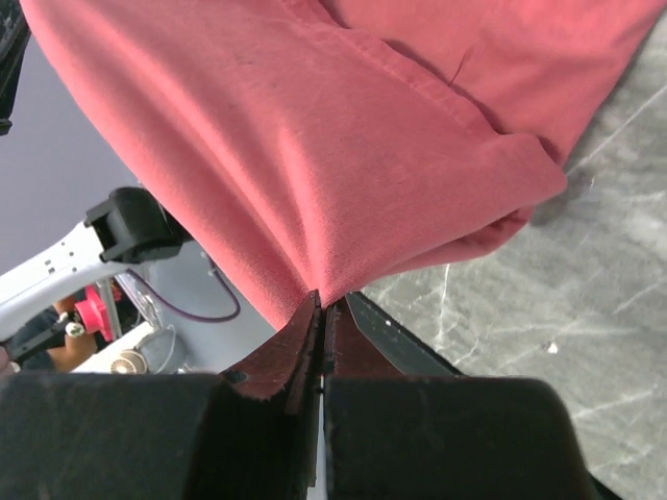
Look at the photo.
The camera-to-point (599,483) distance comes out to 28.2 cm.
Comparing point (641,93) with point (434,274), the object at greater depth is point (434,274).
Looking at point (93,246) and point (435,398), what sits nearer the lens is point (435,398).
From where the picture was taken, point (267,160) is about 17.5 cm away.
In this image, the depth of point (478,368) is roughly 32.8 cm.
